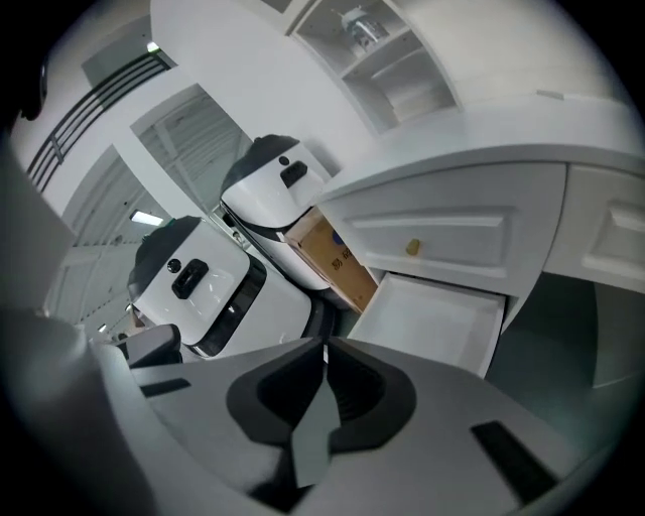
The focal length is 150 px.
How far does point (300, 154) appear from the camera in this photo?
69.0cm

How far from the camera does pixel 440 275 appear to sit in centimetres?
24.6

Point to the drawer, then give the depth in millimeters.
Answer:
[433,324], 317 millimeters

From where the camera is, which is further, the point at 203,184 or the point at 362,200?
the point at 203,184

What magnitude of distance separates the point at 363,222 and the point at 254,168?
0.594 meters

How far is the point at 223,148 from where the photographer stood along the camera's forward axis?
2734mm

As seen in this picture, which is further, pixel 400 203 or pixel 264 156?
pixel 264 156

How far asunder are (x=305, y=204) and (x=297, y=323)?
627 mm

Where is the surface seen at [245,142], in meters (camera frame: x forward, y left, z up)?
(3.261, 2.197, 3.270)

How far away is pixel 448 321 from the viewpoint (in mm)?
295

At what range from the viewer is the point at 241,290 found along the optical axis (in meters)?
0.612

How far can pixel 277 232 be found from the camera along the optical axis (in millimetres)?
711

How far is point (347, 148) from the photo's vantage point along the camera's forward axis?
752 mm

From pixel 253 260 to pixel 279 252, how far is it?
146mm

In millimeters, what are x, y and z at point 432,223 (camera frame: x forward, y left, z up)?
(179, -147, 52)

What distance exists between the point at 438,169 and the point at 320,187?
28.54 inches

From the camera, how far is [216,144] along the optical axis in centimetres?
238.4

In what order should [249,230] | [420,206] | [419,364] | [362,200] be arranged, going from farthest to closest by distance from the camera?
[249,230], [362,200], [420,206], [419,364]
